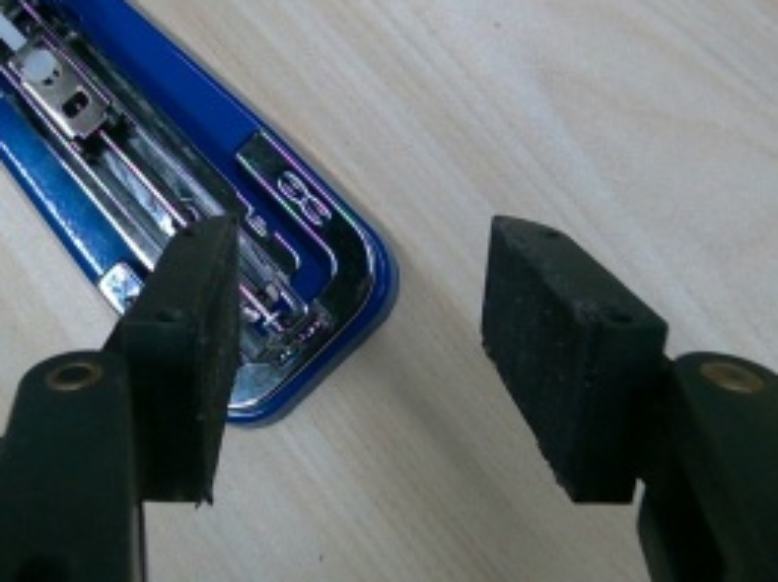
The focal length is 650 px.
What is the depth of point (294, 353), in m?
0.138
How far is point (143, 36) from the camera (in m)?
0.164
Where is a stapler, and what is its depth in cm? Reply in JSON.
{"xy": [134, 146], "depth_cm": 14.5}
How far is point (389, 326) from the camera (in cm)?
15.2
